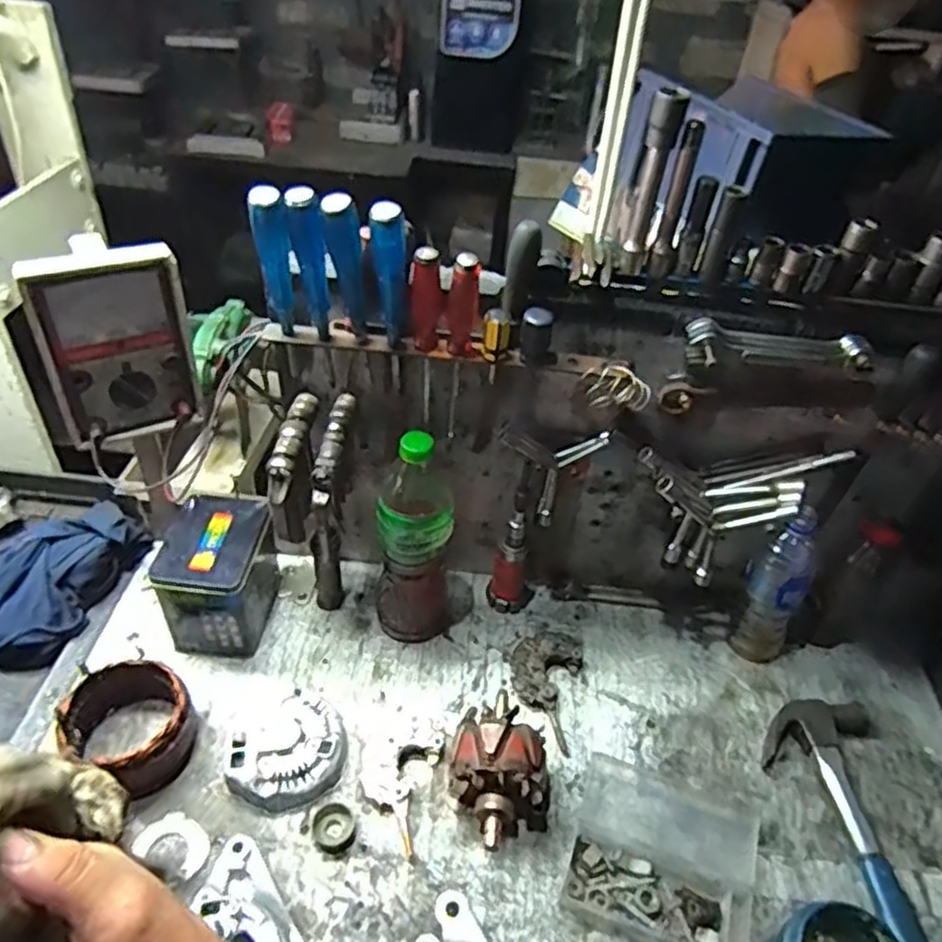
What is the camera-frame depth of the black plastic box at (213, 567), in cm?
79.1
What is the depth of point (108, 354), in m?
0.63
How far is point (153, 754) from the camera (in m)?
0.65
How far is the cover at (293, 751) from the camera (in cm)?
69.7
